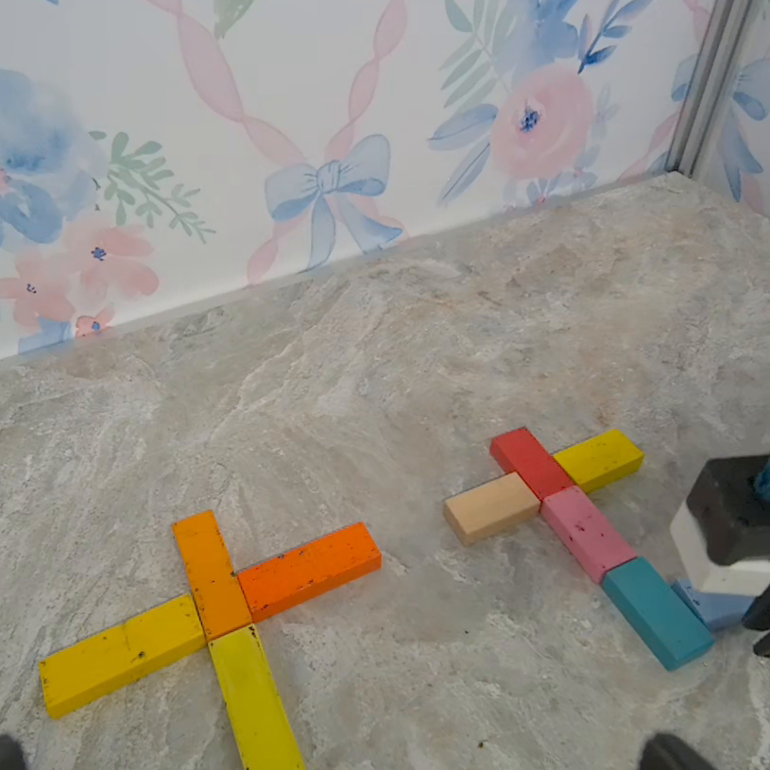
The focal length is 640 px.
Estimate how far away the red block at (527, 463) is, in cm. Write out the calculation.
True size ≈ 5.5 cm
Edge pixels: (501, 434), (554, 493)
Size in the image = √((554 - 501)² + (493 - 434)²) = 79 px
Distance = focal length × true size / size in the image = 640 × 5.5 / 79 = 44.6 cm
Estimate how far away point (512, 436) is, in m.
0.477
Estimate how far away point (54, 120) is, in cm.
51.6
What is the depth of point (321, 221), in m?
0.674
